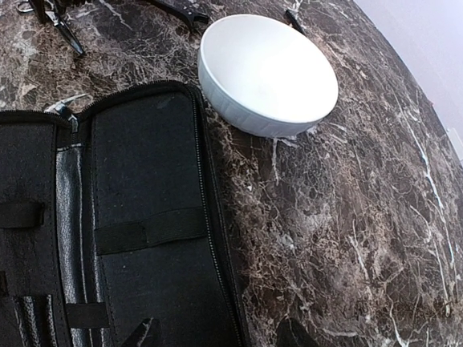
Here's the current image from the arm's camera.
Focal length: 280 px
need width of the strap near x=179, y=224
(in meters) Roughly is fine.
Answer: 0.02 meters
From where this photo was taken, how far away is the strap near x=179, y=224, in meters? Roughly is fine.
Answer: 0.17 meters
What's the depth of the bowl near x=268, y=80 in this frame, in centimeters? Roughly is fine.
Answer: 25 centimeters
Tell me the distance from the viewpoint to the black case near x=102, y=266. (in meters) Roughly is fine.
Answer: 0.17 meters
